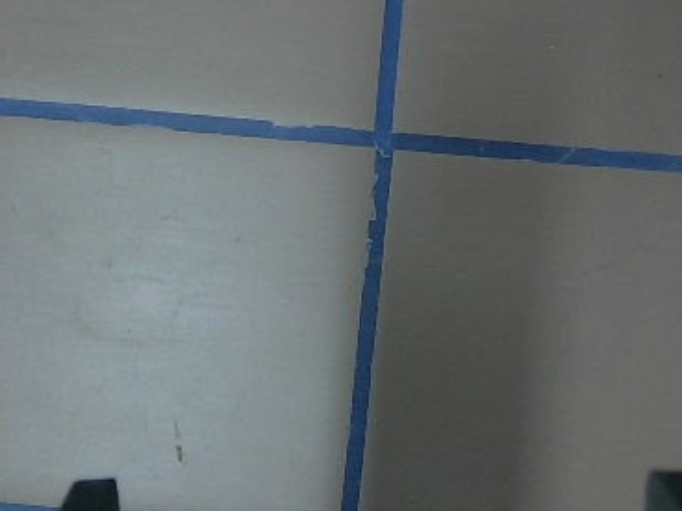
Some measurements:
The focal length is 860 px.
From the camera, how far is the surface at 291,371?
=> The camera is 505 millimeters from the surface at 291,371.
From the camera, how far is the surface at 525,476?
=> The camera is 518 millimeters from the surface at 525,476.
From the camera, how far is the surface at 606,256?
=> The camera is 498 millimeters from the surface at 606,256.
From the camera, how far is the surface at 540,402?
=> The camera is 511 millimeters from the surface at 540,402.
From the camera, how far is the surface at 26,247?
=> The camera is 489 millimeters from the surface at 26,247.
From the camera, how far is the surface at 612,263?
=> The camera is 498 millimeters from the surface at 612,263.
